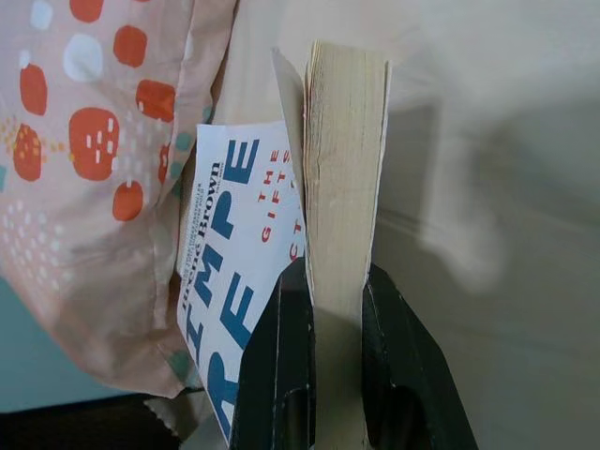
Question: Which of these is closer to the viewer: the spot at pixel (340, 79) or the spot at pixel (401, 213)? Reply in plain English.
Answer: Measured from the camera, the closer of the spot at pixel (340, 79) and the spot at pixel (401, 213) is the spot at pixel (340, 79).

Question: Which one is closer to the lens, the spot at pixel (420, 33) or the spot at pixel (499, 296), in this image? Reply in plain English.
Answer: Between the spot at pixel (420, 33) and the spot at pixel (499, 296), the lens is nearest to the spot at pixel (499, 296).

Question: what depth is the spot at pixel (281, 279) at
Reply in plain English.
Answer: From the lens, the spot at pixel (281, 279) is about 88 mm away.

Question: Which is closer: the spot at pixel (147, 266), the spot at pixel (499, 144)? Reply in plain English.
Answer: Checking the spot at pixel (147, 266) against the spot at pixel (499, 144), the one with less depth is the spot at pixel (499, 144).

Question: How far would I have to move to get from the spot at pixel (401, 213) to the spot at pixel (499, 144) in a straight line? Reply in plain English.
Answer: Between the spot at pixel (401, 213) and the spot at pixel (499, 144), the distance is 40 mm.

